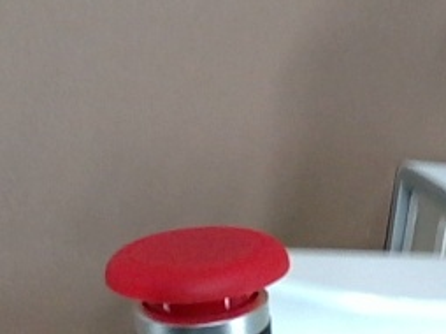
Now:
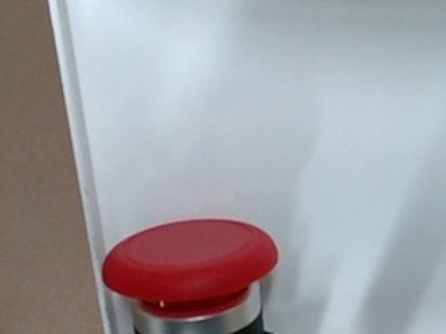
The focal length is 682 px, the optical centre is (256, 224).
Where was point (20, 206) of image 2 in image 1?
[70, 299]
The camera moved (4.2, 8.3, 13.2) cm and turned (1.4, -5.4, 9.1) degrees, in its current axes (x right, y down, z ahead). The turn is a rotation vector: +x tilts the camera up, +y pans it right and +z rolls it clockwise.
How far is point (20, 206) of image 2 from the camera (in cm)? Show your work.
In image 1: (70, 299)
Lens distortion: small
With the camera's turn undone = (70, 299) rotated by (-1.4, 5.4, -9.1) degrees = (152, 337)
Disparity in x = 152 - 20 = 132 px
Pixels from centre = 152 - 256 = -104 px
Depth = (focal length * move right - pixels from centre * move ahead) / disparity = (682 * 4.2 - (-104) * 13.2) / 132 = (2864.4 - (-1372.8)) / 132 = 4237.2 / 132 = 32.1 cm
